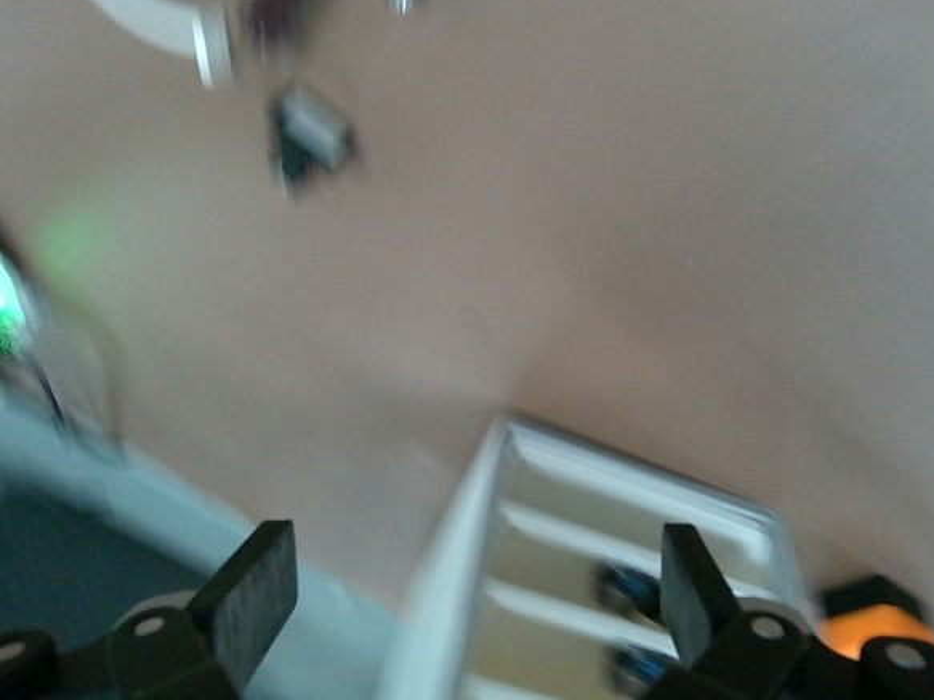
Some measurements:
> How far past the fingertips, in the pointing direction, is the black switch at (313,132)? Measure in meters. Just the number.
0.243
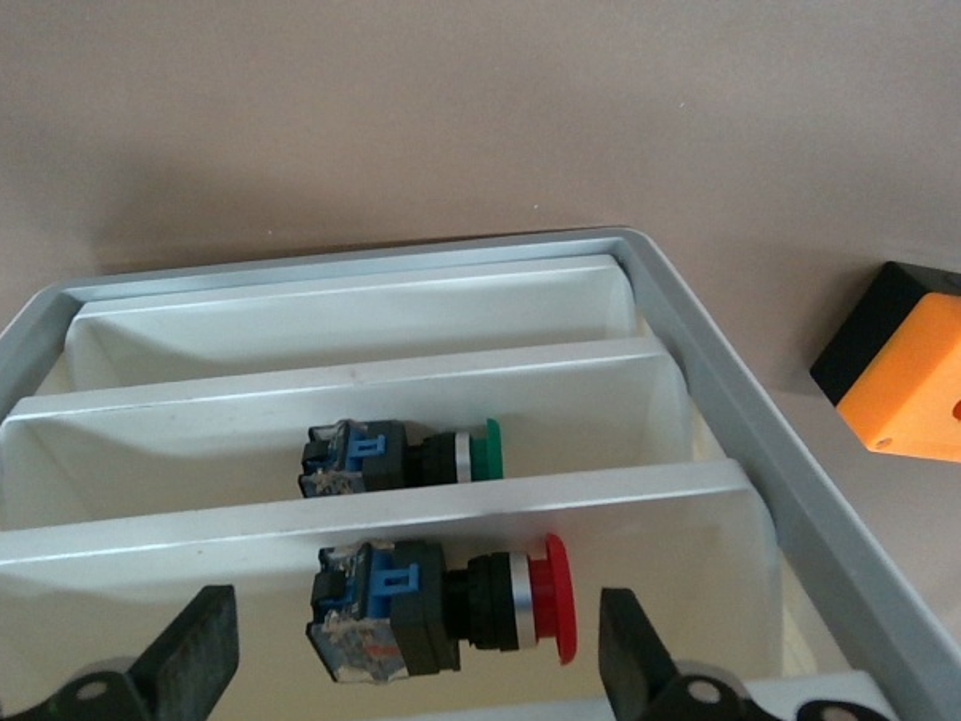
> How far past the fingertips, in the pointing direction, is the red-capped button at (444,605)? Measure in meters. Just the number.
0.016
